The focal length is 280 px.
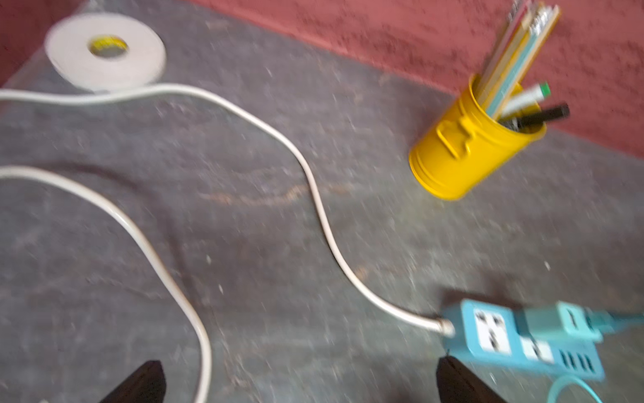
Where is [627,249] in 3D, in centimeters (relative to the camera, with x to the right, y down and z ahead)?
(46.0, 7.0, 46.0)

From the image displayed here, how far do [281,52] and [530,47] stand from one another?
0.310 m

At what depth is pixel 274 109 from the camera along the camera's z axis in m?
0.376

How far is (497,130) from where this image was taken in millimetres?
302

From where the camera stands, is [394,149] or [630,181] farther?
[630,181]

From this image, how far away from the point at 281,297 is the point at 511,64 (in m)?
0.313

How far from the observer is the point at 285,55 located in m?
0.436

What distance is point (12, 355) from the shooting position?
0.180 m

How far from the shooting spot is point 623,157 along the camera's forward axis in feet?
1.953

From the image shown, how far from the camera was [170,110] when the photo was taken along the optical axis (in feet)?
1.061

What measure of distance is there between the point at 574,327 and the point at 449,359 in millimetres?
246

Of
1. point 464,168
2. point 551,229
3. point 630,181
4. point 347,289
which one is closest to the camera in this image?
point 347,289

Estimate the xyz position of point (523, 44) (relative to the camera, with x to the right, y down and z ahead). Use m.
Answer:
(0.190, -0.140, 0.289)

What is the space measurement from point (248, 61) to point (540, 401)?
0.514m

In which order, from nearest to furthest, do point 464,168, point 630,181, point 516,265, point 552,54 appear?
1. point 464,168
2. point 516,265
3. point 552,54
4. point 630,181

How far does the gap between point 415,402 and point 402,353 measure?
38 millimetres

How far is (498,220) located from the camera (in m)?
0.404

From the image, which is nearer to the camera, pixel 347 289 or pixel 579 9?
pixel 347 289

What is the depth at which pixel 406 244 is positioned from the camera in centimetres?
33.7

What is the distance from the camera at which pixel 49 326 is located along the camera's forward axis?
0.194 metres

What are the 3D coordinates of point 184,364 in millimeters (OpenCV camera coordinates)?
(-111, 123, 212)

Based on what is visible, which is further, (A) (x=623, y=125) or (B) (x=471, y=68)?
(A) (x=623, y=125)

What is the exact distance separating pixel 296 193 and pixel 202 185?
104 millimetres
